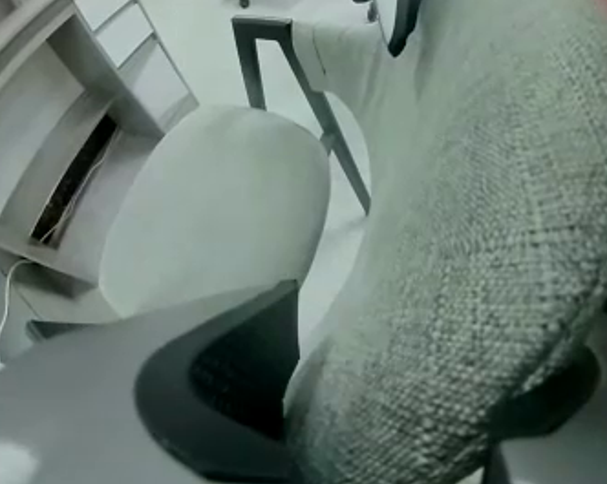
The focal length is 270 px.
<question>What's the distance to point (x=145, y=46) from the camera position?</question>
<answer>Somewhere near 31.4 inches.</answer>
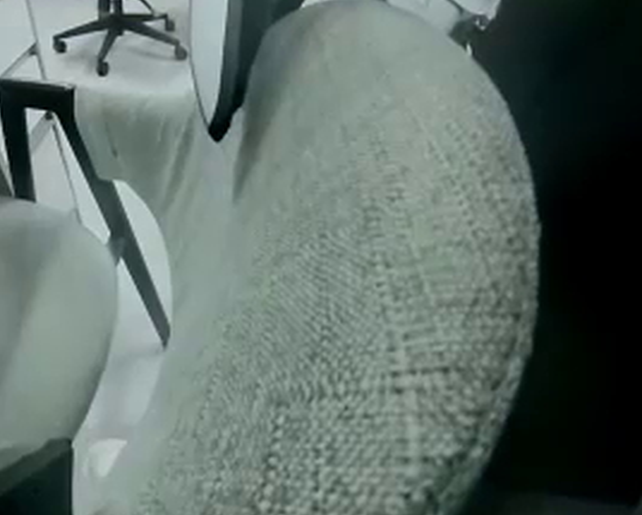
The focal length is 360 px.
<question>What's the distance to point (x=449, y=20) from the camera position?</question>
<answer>Somewhere near 5.2 inches.</answer>
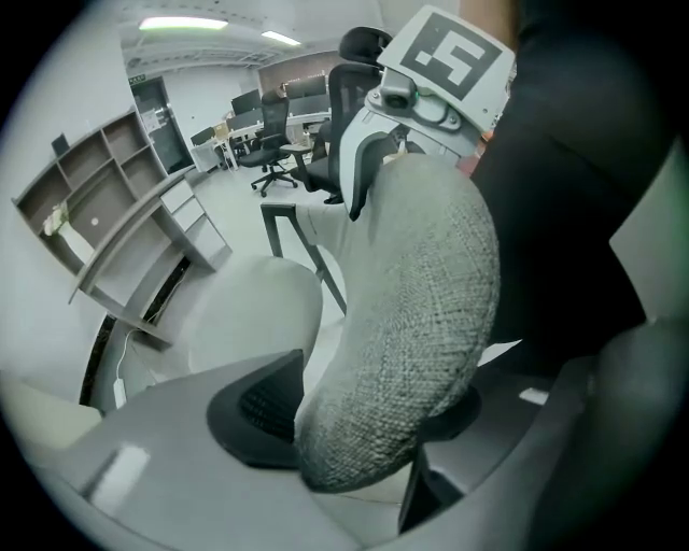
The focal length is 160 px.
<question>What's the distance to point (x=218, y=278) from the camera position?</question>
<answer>Somewhere near 42.2 inches.</answer>
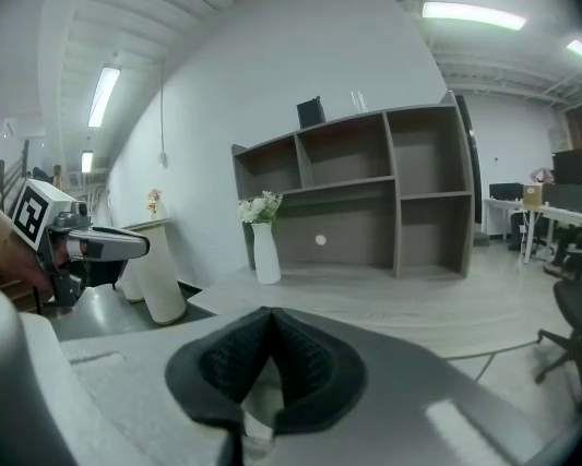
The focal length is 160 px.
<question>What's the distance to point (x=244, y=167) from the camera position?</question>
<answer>Somewhere near 28.7 inches.</answer>
